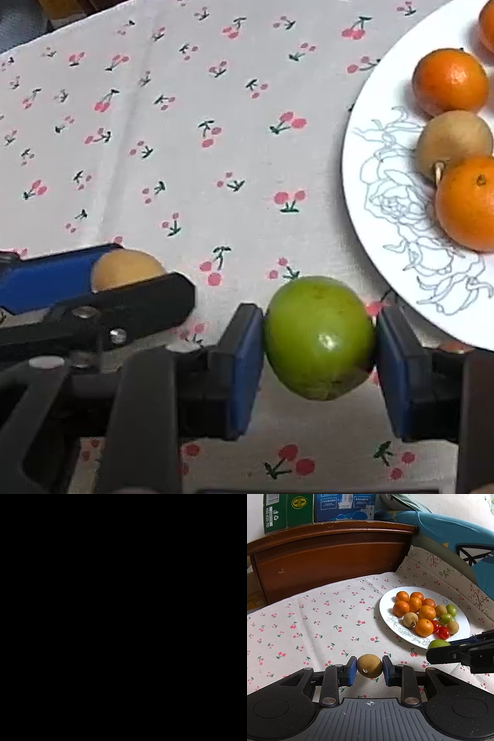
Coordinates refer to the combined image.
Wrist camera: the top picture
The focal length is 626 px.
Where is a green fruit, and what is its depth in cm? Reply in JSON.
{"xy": [319, 337], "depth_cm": 13.1}
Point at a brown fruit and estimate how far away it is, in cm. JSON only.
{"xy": [123, 268], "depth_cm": 20.8}
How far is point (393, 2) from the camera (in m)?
0.330
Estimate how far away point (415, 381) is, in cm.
10.0
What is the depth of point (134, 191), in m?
0.302
